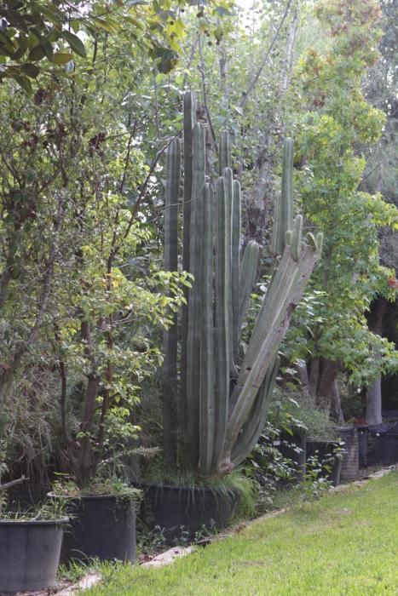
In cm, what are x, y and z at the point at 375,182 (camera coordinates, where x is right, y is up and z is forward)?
(327, 214, 1441)

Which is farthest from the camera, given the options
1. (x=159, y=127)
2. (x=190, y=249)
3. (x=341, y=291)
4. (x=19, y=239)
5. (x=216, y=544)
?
(x=341, y=291)

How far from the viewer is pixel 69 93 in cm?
463

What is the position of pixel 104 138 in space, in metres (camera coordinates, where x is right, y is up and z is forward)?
(-0.61, 1.04, 5.05)

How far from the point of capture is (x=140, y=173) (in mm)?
6172

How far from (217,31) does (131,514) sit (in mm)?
3387

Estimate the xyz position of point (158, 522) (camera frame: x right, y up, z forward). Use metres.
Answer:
(-0.35, -1.92, 6.67)

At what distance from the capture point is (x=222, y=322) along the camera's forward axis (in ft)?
23.1

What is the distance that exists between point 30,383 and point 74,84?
1957 millimetres

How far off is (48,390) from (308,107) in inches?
310

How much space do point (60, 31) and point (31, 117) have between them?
4.19 ft

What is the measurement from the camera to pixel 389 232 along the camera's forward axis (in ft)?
50.7

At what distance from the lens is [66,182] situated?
15.3ft

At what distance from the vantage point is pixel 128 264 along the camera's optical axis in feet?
21.3

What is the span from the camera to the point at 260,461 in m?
8.66

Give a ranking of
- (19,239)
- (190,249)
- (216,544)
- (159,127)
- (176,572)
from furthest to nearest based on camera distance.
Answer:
(159,127), (190,249), (216,544), (176,572), (19,239)

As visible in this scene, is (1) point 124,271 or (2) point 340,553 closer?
(2) point 340,553

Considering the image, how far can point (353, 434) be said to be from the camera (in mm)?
11586

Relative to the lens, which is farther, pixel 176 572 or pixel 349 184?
pixel 349 184

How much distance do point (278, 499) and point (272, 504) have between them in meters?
0.51

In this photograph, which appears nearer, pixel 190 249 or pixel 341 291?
pixel 190 249

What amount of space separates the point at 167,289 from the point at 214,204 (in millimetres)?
1493

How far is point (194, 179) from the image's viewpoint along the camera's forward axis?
24.2 feet
